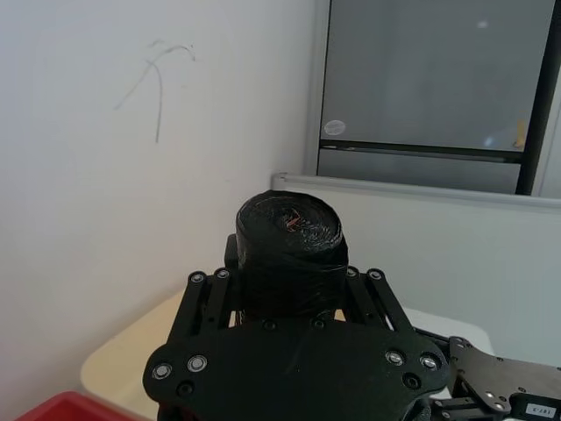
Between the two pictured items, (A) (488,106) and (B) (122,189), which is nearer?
(B) (122,189)

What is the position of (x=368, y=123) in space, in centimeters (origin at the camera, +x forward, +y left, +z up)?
(113.7, -28.8, 30.1)

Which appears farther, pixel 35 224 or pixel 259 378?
pixel 35 224

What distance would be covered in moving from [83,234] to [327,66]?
0.982 metres

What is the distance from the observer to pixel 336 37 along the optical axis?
1.113 meters

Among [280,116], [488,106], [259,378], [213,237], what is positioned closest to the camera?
[259,378]

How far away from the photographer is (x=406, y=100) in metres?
1.081

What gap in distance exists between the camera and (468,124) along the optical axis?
3.396ft

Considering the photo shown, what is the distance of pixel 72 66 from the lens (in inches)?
14.07

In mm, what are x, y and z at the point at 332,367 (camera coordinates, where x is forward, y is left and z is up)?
(99, -15, -44)

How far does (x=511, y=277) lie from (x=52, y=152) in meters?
0.870

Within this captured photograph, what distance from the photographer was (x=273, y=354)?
0.103 metres

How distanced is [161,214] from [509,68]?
1.023 m

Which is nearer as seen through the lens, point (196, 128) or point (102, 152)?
point (102, 152)

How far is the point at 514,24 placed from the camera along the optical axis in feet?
3.082

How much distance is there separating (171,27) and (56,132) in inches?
9.05

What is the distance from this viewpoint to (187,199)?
22.73 inches

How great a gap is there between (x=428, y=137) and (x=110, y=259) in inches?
38.72

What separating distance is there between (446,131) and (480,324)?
0.580 meters

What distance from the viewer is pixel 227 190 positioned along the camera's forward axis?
0.699 metres

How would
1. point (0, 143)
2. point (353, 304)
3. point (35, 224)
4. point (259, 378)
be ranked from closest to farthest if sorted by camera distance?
point (259, 378) < point (353, 304) < point (0, 143) < point (35, 224)

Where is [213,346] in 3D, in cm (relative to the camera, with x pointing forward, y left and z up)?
(10.6, 2.1, -4.1)

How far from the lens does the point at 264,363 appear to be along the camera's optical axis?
100 millimetres
